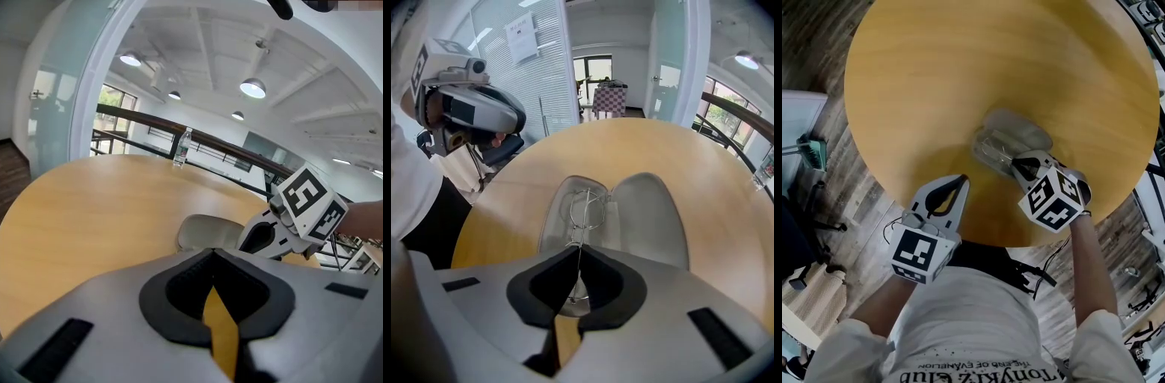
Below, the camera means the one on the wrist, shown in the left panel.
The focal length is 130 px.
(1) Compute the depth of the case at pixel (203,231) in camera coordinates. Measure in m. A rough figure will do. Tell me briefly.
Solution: The case at pixel (203,231) is at a depth of 0.3 meters.
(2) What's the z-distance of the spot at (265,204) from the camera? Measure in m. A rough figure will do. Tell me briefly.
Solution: The spot at (265,204) sits 0.6 meters from the camera.
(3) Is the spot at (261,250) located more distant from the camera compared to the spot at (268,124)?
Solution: no
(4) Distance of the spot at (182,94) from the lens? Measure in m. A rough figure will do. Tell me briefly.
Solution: The depth of the spot at (182,94) is 5.6 meters.
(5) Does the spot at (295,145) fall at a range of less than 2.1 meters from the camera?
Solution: no
